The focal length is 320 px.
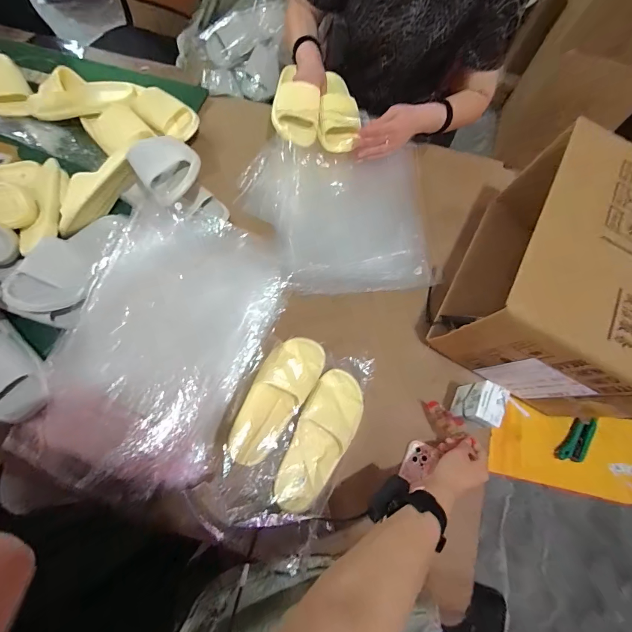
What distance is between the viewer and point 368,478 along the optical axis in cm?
54.4

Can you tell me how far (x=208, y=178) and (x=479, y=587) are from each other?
1172 millimetres

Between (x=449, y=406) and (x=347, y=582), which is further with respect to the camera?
(x=449, y=406)

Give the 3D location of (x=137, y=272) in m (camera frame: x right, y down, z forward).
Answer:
(-0.326, -0.080, 0.588)

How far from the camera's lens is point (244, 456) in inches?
21.03

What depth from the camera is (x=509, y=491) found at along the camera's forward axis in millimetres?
1089

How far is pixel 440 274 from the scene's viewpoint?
2.200 ft

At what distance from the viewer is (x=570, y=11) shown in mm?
1287

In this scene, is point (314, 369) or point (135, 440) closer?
point (135, 440)

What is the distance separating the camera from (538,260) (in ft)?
1.426

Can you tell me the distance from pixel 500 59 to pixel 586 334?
637 mm

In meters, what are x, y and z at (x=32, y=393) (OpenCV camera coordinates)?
(-0.476, 0.130, 0.540)

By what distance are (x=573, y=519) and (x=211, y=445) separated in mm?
1373

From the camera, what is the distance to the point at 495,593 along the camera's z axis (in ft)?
2.344

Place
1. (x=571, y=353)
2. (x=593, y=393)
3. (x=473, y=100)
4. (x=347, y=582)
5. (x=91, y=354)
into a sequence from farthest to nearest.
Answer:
1. (x=473, y=100)
2. (x=91, y=354)
3. (x=593, y=393)
4. (x=571, y=353)
5. (x=347, y=582)

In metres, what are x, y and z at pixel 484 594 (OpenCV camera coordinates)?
(0.376, 0.620, 0.715)

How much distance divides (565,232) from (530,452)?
0.390 m

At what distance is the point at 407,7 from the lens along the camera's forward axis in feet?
2.184

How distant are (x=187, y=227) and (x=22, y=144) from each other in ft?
1.712

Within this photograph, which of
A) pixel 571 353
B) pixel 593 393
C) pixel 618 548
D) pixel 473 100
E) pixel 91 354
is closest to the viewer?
pixel 571 353

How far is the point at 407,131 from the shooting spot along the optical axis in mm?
702

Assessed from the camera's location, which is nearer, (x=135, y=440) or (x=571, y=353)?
(x=571, y=353)

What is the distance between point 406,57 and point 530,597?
57.83 inches
